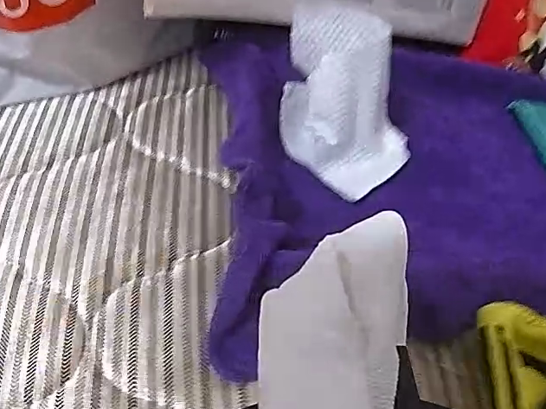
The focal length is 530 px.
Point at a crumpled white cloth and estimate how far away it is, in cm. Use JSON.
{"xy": [344, 99], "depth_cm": 28.8}
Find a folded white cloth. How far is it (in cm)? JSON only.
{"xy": [336, 405], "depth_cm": 8.4}
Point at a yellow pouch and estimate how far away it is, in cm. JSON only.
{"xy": [535, 401], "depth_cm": 21.3}
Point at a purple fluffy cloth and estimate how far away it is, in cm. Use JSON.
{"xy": [465, 181], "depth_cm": 34.4}
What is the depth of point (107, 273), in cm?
23.8
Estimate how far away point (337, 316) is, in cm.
9.4
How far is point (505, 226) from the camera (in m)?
0.321
